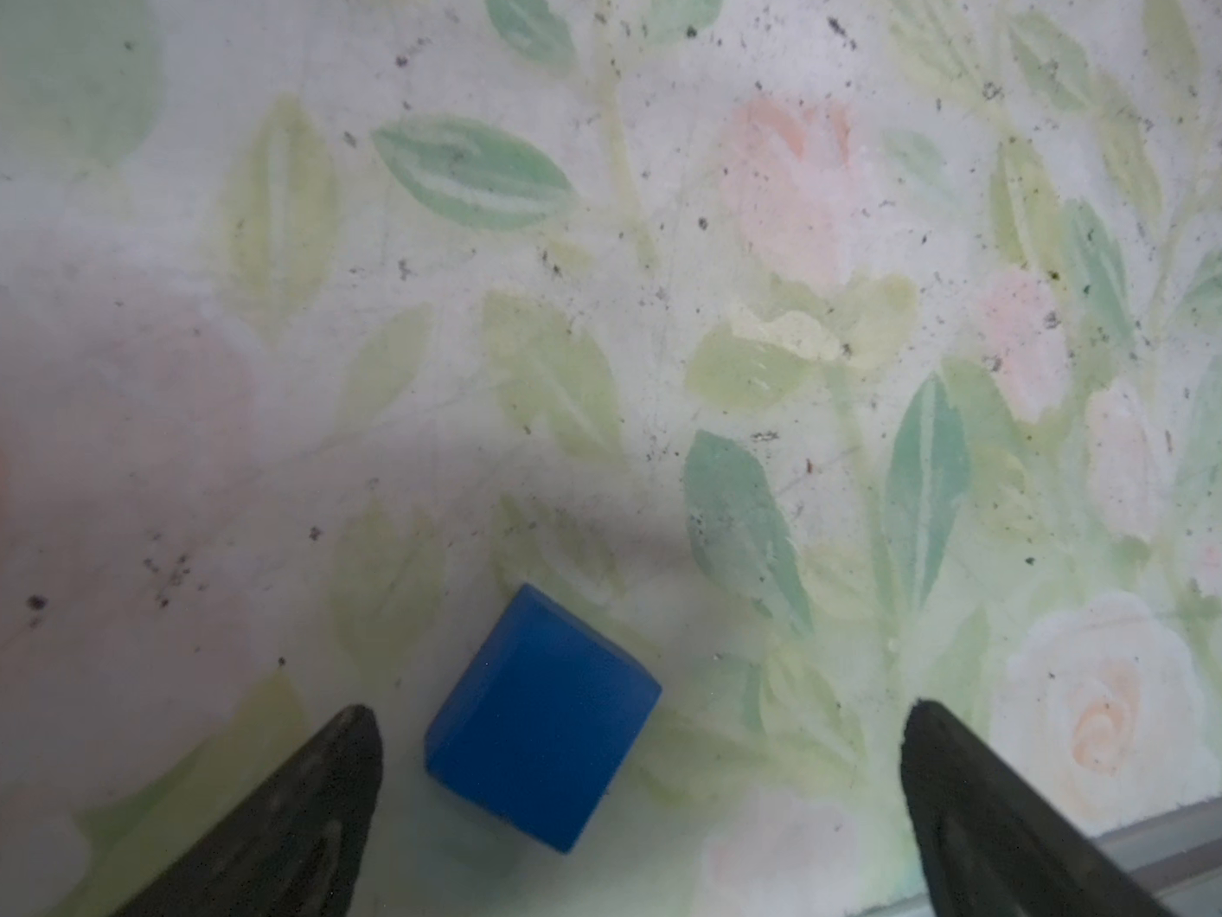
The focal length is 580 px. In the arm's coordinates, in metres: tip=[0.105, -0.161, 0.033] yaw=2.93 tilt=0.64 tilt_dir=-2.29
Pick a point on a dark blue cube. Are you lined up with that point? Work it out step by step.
Dark blue cube: pixel (530, 736)
Going straight down, the gripper lands at: (622, 720)
Error right in the picture ≈ -0.016 m
Error up in the picture ≈ 0.001 m
Picture right, in the arm's axes = (cos(yaw), sin(yaw)) = (cos(2.93), sin(2.93)) = (-0.978, 0.210)
Picture up, in the arm's axes = (-sin(yaw), cos(yaw)) = (-0.210, -0.978)
Move = error right × picture right + error up × picture up = -0.016 × (-0.978, 0.210) + 0.001 × (-0.210, -0.978) = (0.015, -0.004) m
Target = tip + move = (0.105, -0.161) + (0.015, -0.004) = (0.120, -0.165) m
Length of the move = √(0.015² + (-0.004)²) = 0.016 m
Lined up (within 0.02 m)? 0.016 < 0.02, so yes
